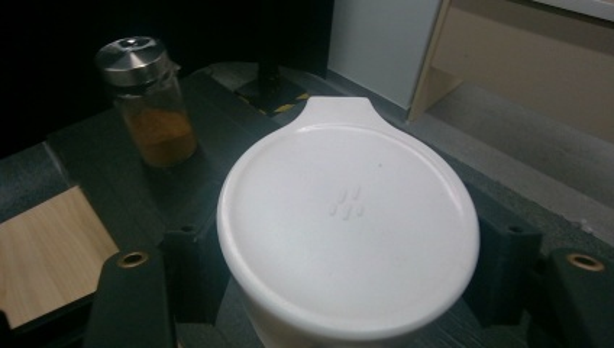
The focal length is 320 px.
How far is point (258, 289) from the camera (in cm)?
6.3
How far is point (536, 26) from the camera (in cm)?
112.8
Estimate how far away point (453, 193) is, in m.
0.08
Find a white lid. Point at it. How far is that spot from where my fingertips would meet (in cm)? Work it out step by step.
Where the fingertips would meet: pixel (331, 192), depth ~ 11.2 cm
White lid: pixel (348, 218), depth ~ 7.6 cm
Forward = object depth - fingertip depth = 7.6 - 11.2 = -3.6 cm
Right of the fingertips ~ 0.1 cm
Down from the fingertips ~ 0.4 cm
Total distance = sqrt(forward**2 + right**2 + down**2) = sqrt((-3.6)**2 + 0.1**2 + 0.4**2) = 3.6 cm
